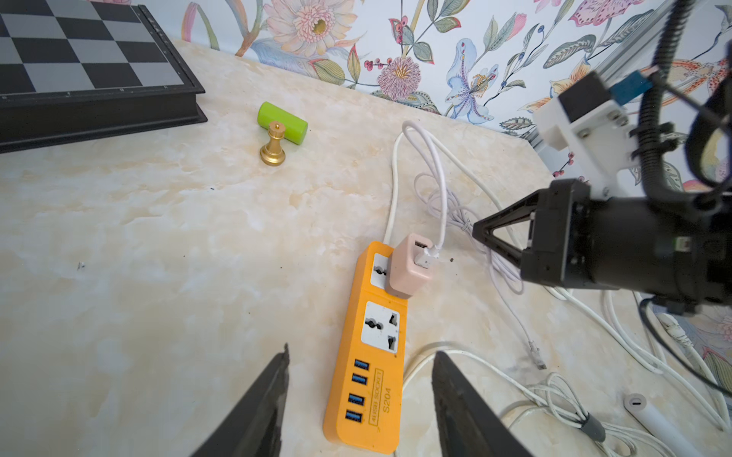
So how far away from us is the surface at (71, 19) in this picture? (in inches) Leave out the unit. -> 10.3
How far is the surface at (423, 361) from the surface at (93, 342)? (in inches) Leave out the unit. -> 10.0
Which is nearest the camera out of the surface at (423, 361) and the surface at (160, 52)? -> surface at (423, 361)
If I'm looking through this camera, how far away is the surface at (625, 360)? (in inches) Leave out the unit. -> 14.6
